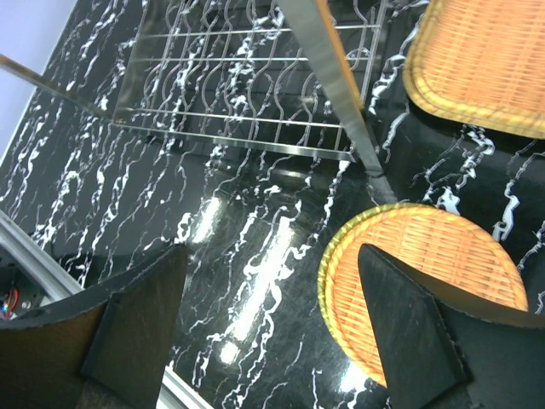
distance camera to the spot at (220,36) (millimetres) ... 532
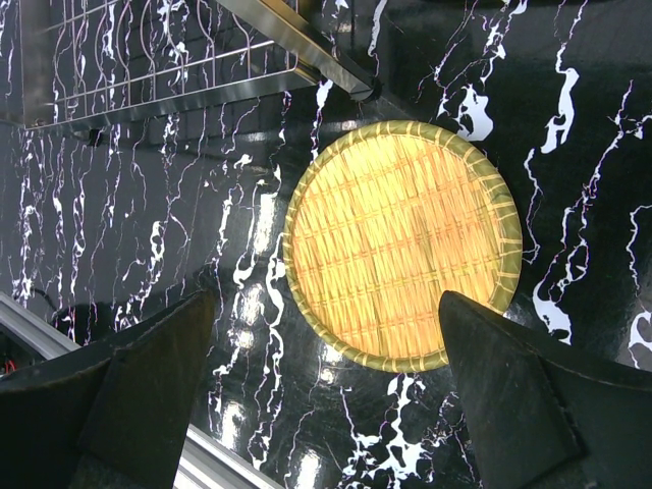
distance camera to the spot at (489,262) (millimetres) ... 256
